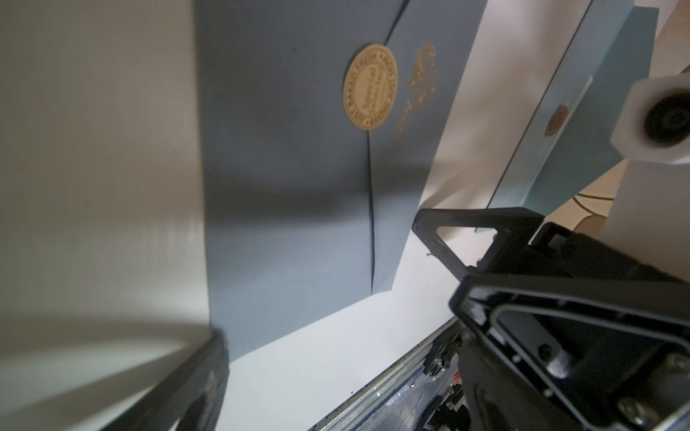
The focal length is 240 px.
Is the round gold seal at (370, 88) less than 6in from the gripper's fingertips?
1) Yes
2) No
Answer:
1) Yes
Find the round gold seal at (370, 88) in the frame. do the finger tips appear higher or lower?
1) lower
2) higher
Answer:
1) lower
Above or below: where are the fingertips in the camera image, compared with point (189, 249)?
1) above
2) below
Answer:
2) below
